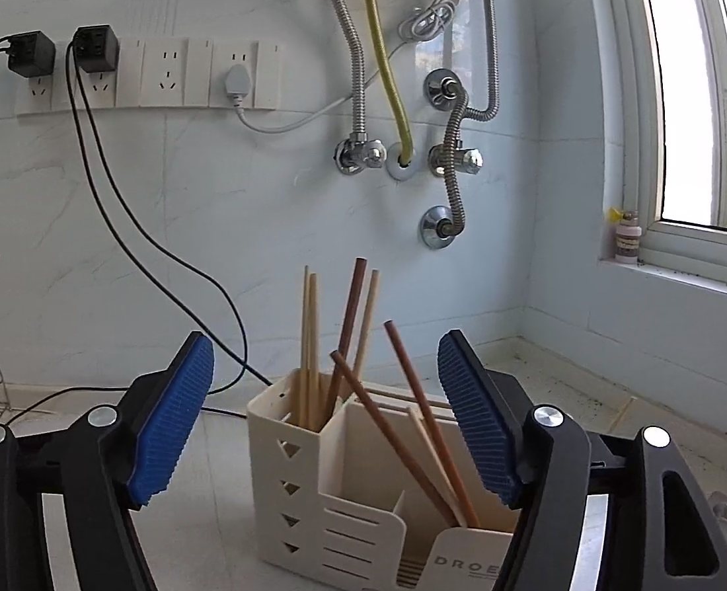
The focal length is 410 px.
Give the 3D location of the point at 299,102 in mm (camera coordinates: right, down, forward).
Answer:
(-78, -241, 465)

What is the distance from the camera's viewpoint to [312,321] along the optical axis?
0.317 meters

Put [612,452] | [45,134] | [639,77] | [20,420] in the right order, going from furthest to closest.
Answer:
[639,77] > [20,420] > [45,134] > [612,452]

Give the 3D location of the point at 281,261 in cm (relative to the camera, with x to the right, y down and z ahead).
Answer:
(-10.6, -4.4, 51.9)

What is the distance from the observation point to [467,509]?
0.214 meters

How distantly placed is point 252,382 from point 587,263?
1.784 feet

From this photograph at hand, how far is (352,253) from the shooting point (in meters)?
0.556

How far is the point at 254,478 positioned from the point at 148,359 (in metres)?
0.301

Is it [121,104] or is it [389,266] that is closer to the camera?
[121,104]

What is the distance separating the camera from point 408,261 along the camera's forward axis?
59.6 cm

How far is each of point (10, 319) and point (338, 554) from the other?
0.488 metres

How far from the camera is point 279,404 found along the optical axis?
29.3 centimetres

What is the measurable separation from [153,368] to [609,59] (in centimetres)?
83.0

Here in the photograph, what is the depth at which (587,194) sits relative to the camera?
22.32 inches

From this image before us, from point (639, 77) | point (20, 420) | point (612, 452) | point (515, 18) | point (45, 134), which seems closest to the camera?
point (612, 452)

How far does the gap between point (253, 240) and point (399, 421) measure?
0.323 metres

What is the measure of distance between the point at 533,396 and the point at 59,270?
700 millimetres

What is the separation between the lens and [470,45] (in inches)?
21.10

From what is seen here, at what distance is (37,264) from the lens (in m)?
0.389

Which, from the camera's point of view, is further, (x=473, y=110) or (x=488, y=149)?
(x=488, y=149)

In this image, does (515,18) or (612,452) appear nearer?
(612,452)

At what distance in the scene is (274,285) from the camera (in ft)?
1.721

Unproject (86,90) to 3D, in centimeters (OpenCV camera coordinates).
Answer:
(-32.4, -23.1, 35.0)
